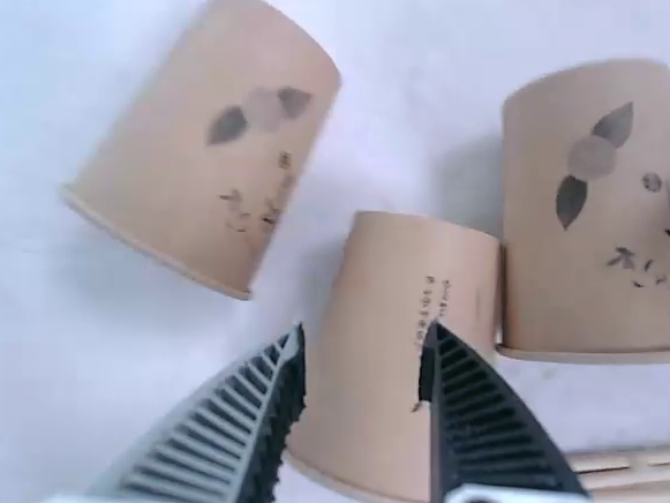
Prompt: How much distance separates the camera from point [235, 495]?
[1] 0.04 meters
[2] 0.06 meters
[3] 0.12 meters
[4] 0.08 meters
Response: 4

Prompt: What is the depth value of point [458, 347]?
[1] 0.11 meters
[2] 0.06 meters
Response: 1

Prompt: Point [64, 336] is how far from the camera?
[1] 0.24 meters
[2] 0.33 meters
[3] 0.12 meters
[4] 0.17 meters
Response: 1

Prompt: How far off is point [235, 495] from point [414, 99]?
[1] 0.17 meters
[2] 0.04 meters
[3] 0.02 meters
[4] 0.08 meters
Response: 1

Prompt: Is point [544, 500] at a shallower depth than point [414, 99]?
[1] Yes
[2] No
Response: 1

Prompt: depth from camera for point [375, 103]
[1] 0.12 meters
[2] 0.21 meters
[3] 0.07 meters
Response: 2

